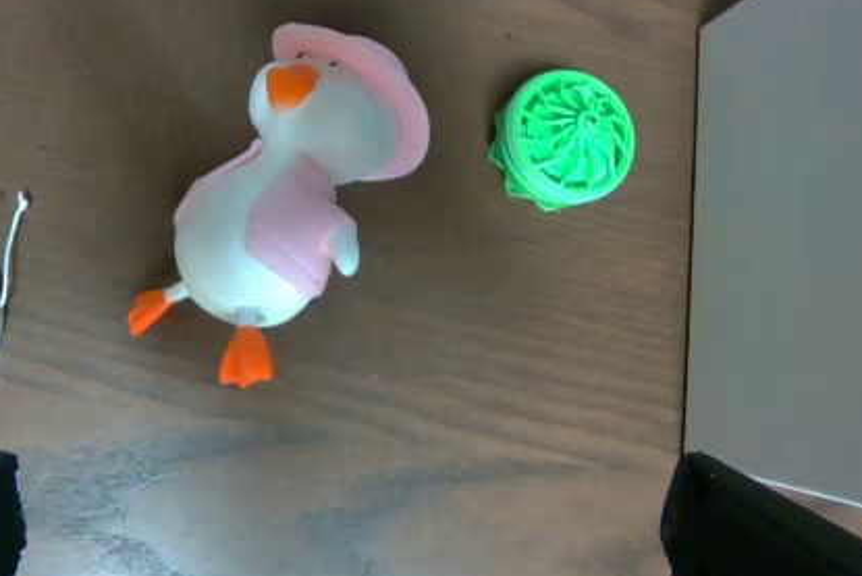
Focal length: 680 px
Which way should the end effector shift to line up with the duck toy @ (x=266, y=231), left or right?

left

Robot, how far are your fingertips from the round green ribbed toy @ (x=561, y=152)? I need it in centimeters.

19.1 centimeters

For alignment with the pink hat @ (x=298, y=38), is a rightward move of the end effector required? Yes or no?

no

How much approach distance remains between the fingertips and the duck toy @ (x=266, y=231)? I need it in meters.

0.116 meters

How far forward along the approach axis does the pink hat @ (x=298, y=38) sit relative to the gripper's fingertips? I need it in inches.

6.3 inches

